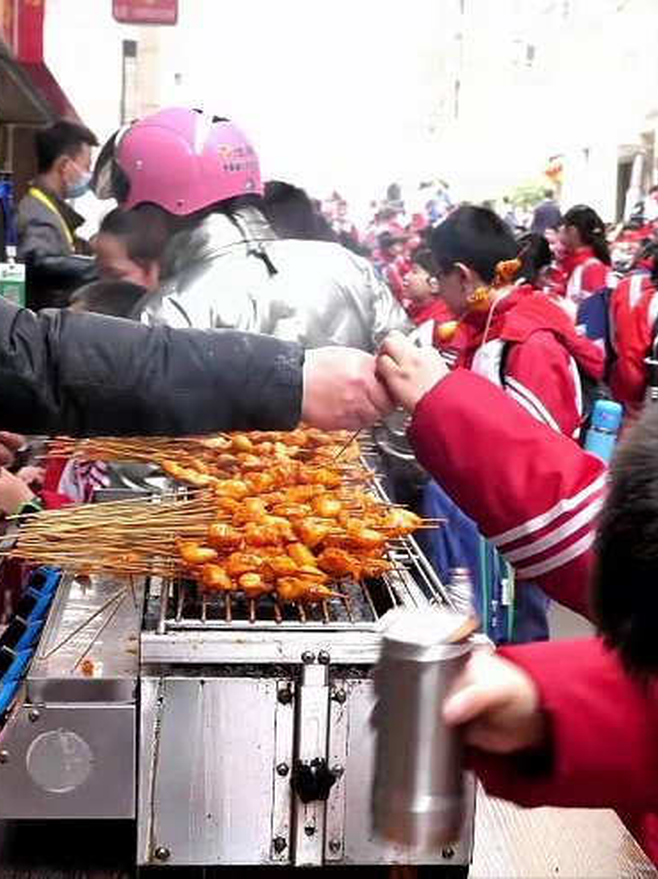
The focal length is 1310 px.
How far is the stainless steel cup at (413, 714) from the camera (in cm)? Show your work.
Edge pixels: (427, 606), (413, 850)
Real span ≈ 26.2 cm
Apparent span = √((427 - 413)² + (850 - 606)²) = 244 px
Distance = focal length × real span / apparent span = 1310 × 26.2 / 244 = 140.7 cm
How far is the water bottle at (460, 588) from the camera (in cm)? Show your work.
Edge pixels: (461, 567), (465, 614)
Real span ≈ 8.3 cm
Apparent span = √((465 - 461)² + (614 - 567)²) = 47 px
Distance = focal length × real span / apparent span = 1310 × 8.3 / 47 = 231.3 cm
